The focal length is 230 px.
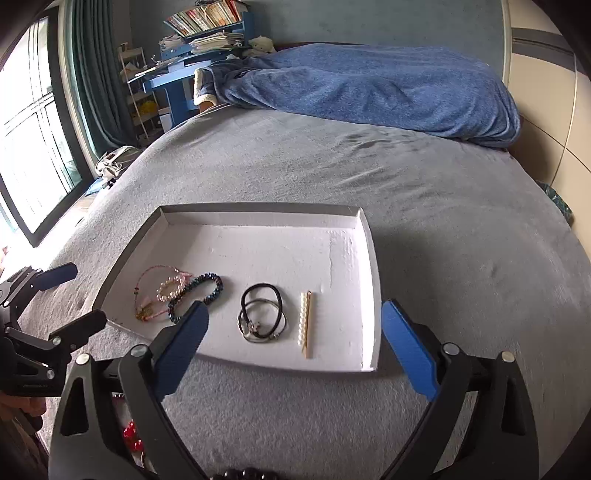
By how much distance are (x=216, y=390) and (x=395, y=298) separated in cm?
19.5

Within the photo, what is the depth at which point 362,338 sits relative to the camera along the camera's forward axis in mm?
185

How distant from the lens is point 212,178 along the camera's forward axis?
416 millimetres

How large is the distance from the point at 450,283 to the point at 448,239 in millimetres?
83

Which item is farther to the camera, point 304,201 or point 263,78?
point 263,78

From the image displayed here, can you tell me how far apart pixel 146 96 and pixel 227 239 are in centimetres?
214.6

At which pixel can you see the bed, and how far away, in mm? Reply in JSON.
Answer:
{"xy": [443, 207], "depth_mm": 323}

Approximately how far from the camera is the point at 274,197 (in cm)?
35.5

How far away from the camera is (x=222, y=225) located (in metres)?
0.306

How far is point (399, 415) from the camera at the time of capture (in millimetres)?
131

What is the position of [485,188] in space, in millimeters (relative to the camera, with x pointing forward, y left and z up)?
(369, -439, 123)

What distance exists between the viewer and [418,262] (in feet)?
0.806

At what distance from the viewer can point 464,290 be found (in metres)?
0.208

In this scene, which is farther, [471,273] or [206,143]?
[206,143]

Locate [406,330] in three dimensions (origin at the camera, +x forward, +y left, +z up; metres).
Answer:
(0.084, -0.049, -0.038)

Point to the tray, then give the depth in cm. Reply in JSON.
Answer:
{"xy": [366, 237], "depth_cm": 23.1}

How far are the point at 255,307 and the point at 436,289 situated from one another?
19.9cm

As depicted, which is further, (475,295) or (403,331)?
(475,295)

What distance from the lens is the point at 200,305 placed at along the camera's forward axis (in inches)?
4.06
